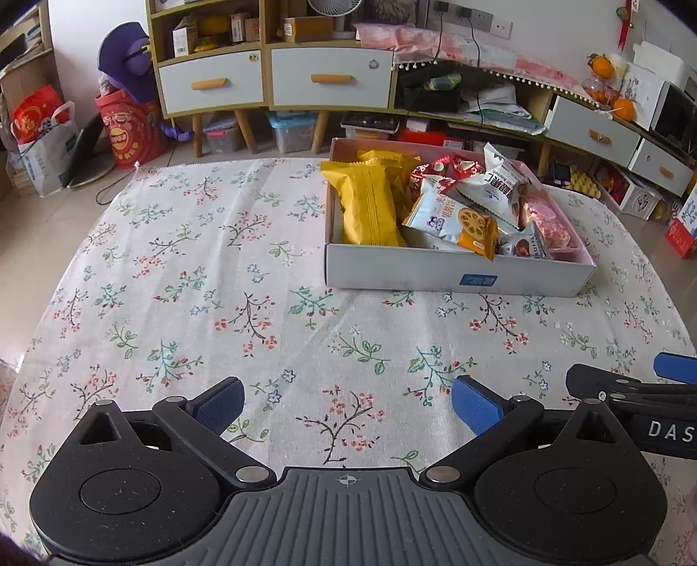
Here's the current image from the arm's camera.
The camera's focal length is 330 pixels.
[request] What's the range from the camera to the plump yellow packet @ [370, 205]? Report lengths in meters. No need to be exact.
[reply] 0.24 m
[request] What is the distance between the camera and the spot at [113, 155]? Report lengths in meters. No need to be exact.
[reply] 1.05 m
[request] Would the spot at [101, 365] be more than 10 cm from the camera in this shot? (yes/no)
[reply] yes
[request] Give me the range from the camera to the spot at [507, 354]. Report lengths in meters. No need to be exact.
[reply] 0.23 m
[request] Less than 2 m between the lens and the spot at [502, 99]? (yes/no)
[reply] yes
